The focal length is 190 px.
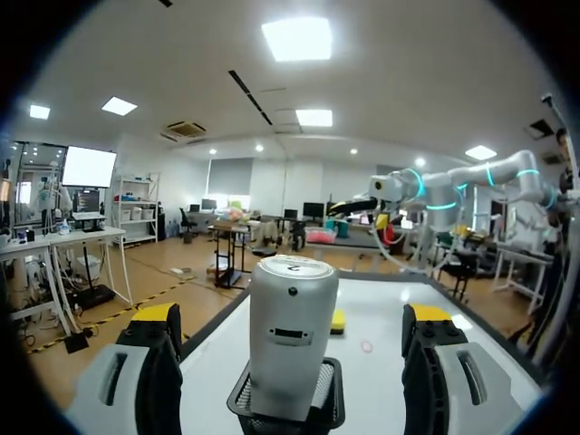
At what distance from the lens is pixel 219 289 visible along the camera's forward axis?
2105mm

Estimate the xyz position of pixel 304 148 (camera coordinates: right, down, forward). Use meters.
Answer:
(0.255, -1.824, 4.354)

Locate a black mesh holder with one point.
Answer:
[316, 405]

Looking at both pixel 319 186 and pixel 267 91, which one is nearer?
pixel 267 91

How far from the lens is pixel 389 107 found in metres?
2.228

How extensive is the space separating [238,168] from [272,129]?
1.848 meters

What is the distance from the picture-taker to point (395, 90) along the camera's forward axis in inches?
69.96

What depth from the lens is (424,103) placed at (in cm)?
183.0

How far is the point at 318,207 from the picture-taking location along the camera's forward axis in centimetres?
482.4

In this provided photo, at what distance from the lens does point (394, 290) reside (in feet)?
1.760

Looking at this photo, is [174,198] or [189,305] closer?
[189,305]

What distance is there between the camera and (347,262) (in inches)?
136.94

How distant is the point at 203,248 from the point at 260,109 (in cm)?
308.1

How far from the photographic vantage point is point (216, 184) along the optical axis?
200.45 inches

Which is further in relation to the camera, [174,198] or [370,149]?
[174,198]

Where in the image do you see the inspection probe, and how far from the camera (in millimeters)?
(292, 335), 84 millimeters

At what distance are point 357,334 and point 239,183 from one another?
517.4 centimetres

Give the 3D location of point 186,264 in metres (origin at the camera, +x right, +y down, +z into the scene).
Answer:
(-1.763, 0.653, 2.735)

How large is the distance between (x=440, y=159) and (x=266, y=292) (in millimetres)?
5248
